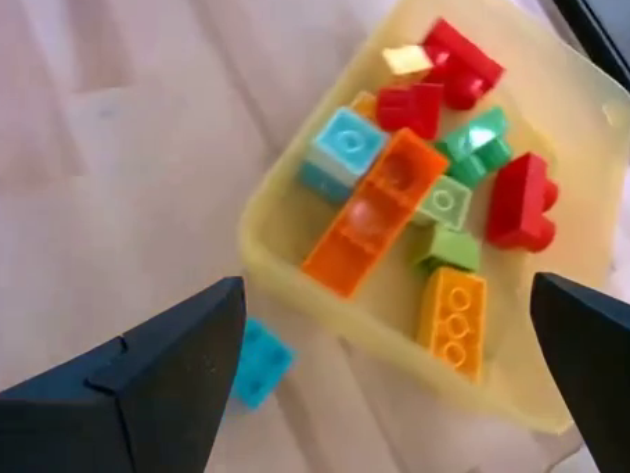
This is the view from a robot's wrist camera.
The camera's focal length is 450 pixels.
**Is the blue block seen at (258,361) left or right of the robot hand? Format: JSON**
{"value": "left"}

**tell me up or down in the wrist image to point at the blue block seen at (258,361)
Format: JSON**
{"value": "down"}

